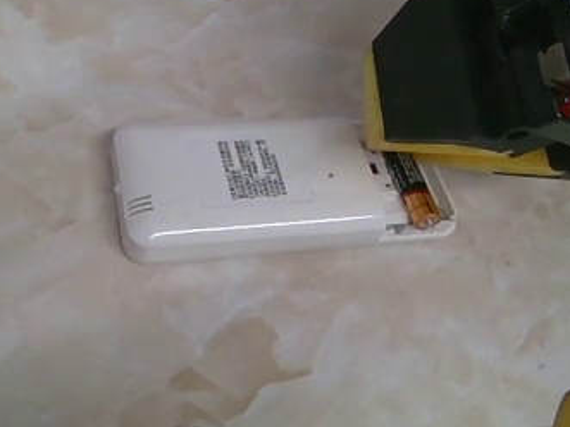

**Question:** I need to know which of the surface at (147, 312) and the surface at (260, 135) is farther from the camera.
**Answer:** The surface at (260, 135).

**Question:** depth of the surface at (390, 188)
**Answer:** About 10.3 inches.

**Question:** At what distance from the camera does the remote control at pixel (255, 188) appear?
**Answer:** About 9.4 inches.

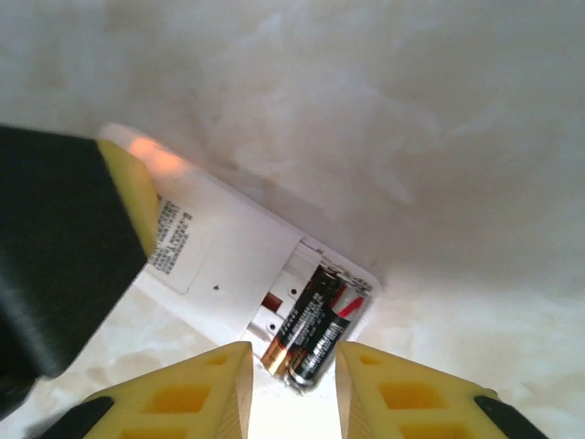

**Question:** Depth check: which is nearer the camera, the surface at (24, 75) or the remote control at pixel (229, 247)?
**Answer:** The remote control at pixel (229, 247).

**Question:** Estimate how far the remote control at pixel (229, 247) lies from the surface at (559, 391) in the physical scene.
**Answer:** About 5.0 inches.

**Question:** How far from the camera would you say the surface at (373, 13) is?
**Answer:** About 5.3 inches.

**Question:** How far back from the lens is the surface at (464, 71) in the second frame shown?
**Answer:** About 5.1 inches.

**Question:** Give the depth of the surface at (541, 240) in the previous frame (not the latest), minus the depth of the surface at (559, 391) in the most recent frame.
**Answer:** 6.3 inches.

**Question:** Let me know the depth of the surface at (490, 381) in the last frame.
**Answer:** About 5.1 inches.

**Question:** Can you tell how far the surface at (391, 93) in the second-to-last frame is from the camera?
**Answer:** About 8.9 inches.

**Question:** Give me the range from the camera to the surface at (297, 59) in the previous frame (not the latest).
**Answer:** About 12.2 inches.

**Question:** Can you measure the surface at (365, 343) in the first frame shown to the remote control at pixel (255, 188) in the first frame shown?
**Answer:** About 2.6 inches.

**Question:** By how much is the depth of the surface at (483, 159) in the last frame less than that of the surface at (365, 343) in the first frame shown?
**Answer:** 4.3 inches.

